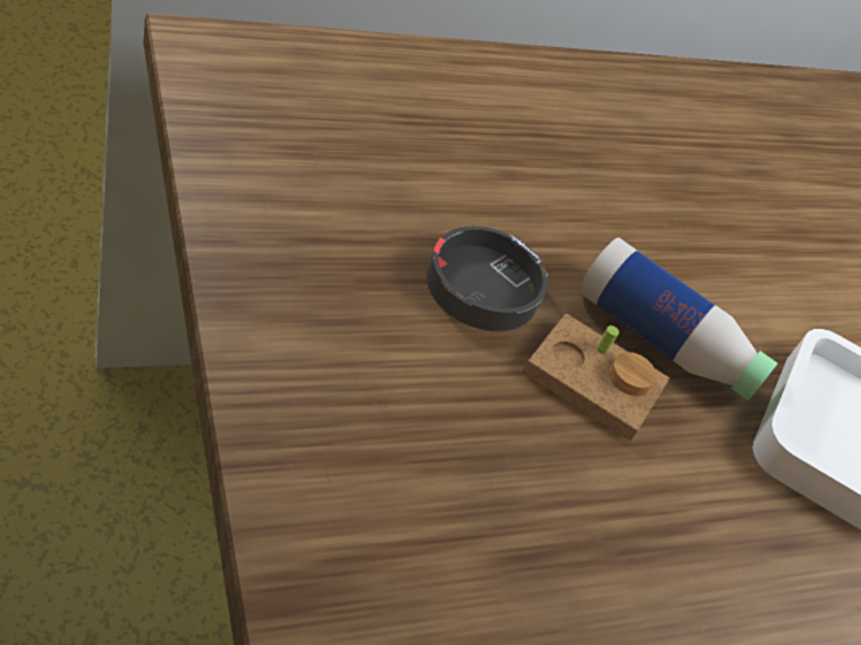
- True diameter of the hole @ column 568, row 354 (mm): 21
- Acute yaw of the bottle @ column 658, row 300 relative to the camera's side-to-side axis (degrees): 38
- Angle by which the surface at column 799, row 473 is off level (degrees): 90
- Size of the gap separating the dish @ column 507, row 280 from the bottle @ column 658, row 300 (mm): 23
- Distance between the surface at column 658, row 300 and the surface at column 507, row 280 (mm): 99
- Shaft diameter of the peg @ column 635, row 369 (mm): 28
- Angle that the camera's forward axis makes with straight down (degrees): 45
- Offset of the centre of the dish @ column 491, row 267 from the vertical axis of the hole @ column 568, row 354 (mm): 76
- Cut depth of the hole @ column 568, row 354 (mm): 3
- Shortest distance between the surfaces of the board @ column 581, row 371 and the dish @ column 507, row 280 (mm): 16
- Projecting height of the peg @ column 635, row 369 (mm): 9
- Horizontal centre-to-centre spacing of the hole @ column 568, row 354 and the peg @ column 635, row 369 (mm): 41
